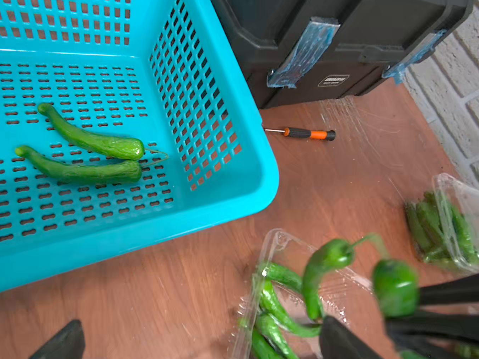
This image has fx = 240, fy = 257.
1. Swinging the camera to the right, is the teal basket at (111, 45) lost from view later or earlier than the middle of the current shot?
earlier
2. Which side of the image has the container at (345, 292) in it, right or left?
right
